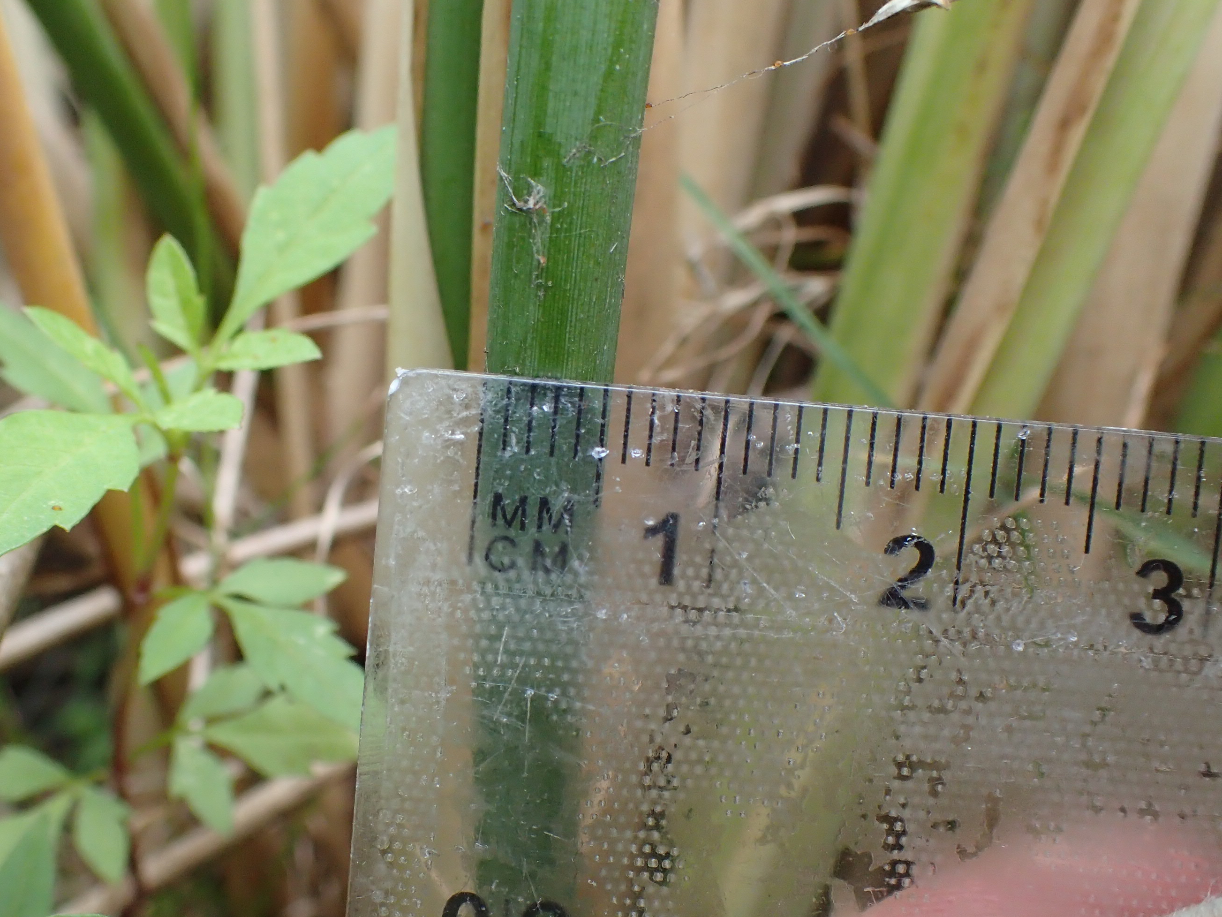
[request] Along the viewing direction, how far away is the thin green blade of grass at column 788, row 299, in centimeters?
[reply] 8.4 cm.
